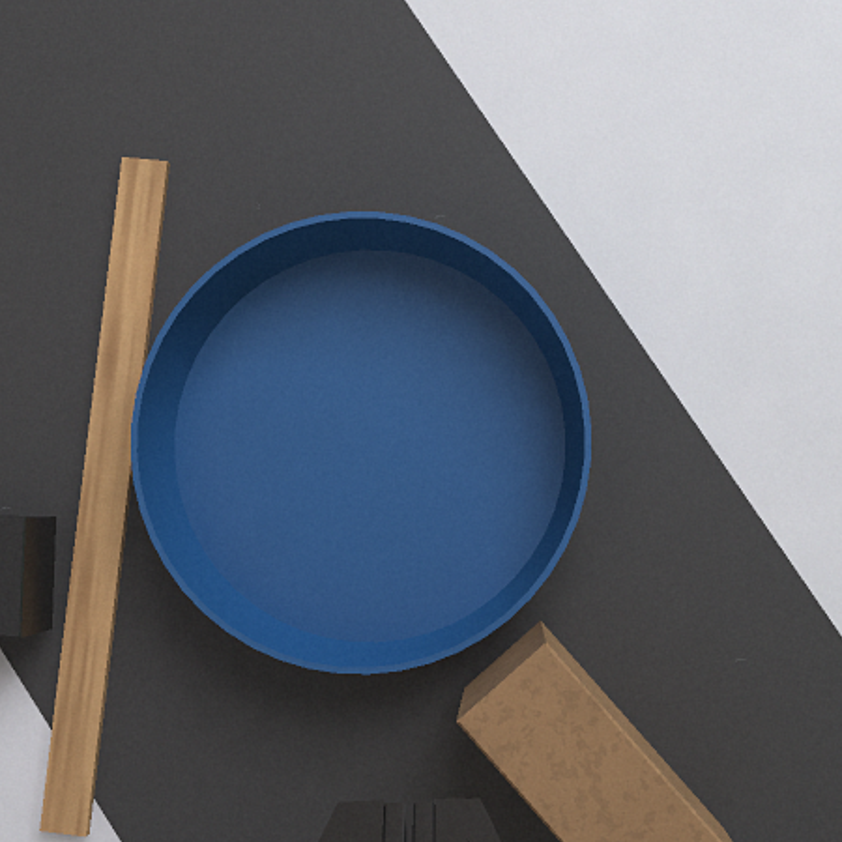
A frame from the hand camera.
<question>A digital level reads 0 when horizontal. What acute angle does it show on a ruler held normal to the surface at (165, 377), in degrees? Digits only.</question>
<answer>10</answer>
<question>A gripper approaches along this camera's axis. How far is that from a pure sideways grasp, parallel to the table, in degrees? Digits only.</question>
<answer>84</answer>
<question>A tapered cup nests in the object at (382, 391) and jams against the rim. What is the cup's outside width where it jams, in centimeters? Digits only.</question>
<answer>14</answer>
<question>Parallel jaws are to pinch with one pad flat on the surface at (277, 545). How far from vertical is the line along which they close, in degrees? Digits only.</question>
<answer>0</answer>
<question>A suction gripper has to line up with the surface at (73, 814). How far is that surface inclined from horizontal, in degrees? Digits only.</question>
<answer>0</answer>
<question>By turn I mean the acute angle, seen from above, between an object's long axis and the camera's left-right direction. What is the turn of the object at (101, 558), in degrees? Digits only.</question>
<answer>84</answer>
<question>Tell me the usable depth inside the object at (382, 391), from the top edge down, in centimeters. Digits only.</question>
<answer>3</answer>
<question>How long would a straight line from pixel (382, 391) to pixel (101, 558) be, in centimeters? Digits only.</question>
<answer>11</answer>
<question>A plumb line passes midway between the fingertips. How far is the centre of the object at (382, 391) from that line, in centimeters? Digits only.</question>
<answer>6</answer>
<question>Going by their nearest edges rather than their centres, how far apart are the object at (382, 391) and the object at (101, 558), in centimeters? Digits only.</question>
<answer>1</answer>
